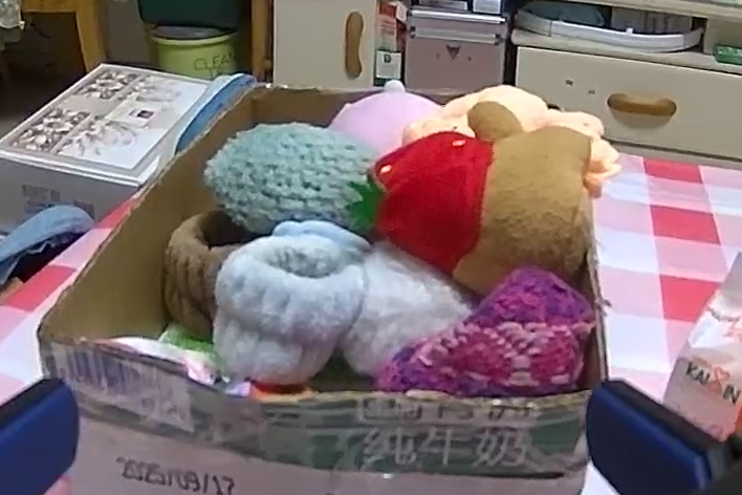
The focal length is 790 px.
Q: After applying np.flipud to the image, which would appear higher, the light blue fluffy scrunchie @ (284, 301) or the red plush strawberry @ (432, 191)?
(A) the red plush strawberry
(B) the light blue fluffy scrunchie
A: B
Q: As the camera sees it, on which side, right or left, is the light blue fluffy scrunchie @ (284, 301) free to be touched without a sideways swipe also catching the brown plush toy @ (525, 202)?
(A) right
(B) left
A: B
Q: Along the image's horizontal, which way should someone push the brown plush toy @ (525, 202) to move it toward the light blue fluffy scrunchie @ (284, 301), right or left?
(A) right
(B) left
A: B
